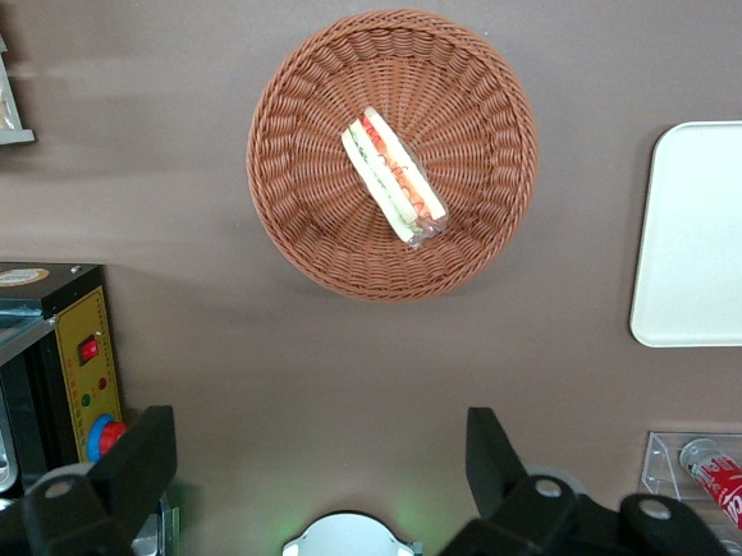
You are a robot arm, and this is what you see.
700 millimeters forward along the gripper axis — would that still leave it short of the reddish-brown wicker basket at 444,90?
no
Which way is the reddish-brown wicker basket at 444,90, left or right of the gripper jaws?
right
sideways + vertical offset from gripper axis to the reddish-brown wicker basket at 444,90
right 101 millimeters, then up 164 millimeters
